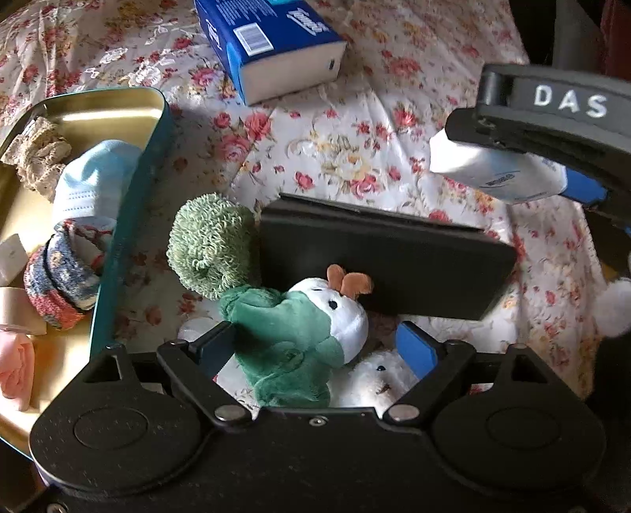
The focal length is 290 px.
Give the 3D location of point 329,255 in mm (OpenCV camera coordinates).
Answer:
(6, -2, 168)

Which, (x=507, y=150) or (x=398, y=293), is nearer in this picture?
(x=507, y=150)

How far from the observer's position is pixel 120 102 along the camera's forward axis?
0.648 feet

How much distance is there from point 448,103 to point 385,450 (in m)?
0.335

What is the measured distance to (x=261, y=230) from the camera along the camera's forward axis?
162 millimetres

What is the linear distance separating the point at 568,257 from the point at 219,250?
1.099 ft

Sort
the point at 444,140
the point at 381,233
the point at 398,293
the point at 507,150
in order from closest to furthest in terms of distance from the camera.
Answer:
the point at 507,150
the point at 444,140
the point at 381,233
the point at 398,293

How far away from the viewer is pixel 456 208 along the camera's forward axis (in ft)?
0.759

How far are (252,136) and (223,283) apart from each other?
136 millimetres

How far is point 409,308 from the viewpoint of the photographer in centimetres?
18.9

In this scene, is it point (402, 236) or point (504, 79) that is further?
point (402, 236)

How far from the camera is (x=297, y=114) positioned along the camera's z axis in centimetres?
24.0

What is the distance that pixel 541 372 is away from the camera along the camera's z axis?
0.220 ft

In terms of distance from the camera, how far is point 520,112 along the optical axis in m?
0.060

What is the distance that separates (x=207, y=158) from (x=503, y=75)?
218mm

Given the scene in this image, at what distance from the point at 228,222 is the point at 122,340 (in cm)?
11.4

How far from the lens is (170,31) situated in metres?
0.238

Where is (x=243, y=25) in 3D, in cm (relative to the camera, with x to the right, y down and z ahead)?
(-6.2, -19.4, 18.3)

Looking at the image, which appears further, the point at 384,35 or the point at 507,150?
the point at 384,35

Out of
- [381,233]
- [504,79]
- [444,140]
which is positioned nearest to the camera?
[504,79]

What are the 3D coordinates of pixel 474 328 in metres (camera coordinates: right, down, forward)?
(0.120, 0.054, 0.200)

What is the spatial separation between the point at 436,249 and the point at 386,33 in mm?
321

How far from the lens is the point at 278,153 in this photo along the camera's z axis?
23.3 centimetres
